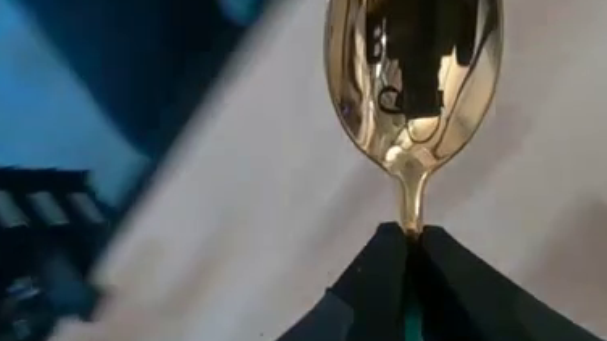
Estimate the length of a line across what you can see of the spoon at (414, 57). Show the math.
Real size ≈ 3.7 cm
Edges: (325, 57), (499, 57)
Apparent size = 499 − 325 = 174 px
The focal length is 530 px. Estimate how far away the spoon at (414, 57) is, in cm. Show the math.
Depth = focal length × real size / apparent size = 530 × 3.7 / 174 = 11.3 cm
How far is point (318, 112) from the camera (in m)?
0.275
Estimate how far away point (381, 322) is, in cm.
6.6
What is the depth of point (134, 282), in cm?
32.3
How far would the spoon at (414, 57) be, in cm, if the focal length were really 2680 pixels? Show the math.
Depth = focal length × real size / apparent size = 2680 × 3.7 / 174 = 57.0 cm
